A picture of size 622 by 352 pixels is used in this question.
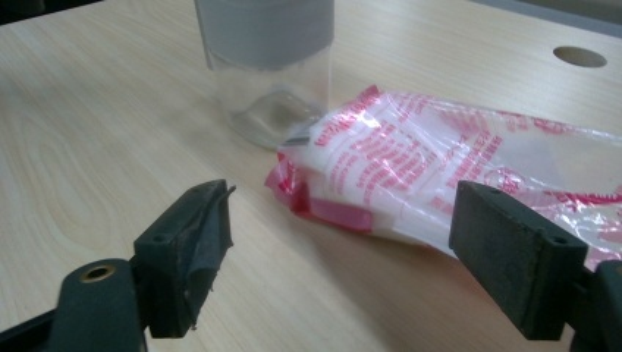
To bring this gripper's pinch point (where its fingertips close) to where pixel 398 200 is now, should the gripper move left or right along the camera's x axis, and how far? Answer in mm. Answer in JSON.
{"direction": "right", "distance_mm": 27}

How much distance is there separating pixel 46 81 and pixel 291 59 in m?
0.28

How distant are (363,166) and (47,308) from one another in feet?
0.57

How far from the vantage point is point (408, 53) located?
34.8 centimetres

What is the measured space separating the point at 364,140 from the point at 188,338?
0.13 meters

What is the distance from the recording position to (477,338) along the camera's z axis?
5.95 inches

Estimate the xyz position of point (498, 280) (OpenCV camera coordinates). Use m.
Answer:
(0.043, 0.024, 0.073)

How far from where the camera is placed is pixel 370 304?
0.532 ft

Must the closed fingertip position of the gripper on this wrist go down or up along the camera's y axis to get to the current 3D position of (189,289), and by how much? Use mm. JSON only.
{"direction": "down", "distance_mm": 19}

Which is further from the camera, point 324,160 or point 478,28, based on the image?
point 478,28

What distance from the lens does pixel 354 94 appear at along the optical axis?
29.1cm

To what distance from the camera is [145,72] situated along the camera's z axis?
321mm

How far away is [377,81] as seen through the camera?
30.7cm

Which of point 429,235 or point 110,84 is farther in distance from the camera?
point 110,84

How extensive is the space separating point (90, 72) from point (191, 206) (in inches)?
12.98

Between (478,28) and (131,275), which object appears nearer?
(131,275)

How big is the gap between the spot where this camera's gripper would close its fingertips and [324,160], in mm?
45

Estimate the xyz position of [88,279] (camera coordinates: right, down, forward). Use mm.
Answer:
(-43, 20, 62)

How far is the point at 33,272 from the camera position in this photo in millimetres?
175

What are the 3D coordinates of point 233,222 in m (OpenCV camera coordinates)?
(-0.047, 0.029, 0.197)

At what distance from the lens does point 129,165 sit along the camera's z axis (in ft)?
0.76

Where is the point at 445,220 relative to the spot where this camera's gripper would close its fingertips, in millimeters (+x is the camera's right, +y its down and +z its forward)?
(42, 10, 7)

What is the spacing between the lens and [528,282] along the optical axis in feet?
0.21

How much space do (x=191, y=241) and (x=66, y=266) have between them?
0.510 ft

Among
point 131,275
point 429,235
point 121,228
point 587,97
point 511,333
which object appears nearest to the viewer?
point 131,275

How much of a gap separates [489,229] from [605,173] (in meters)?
0.10

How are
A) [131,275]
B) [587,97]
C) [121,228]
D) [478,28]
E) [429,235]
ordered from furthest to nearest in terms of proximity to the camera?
[478,28] → [587,97] → [121,228] → [429,235] → [131,275]
